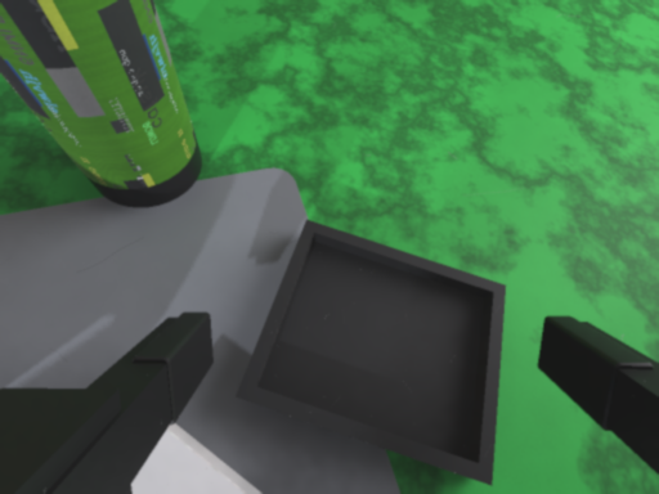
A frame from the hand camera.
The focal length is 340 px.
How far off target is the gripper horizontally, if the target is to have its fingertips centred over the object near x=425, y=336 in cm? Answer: 1.2 centimeters.
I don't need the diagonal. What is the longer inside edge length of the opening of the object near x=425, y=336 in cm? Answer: 8.2 centimeters.
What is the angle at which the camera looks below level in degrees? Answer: 63°.
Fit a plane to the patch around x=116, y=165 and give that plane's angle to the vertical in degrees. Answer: 0°.
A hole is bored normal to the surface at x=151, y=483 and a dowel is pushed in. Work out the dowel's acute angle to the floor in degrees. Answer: 90°.
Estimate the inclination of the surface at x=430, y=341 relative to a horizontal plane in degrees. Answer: 0°.
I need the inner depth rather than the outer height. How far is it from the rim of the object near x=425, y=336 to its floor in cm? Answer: 0.8 centimeters.
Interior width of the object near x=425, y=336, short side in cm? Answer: 6.6 centimeters.
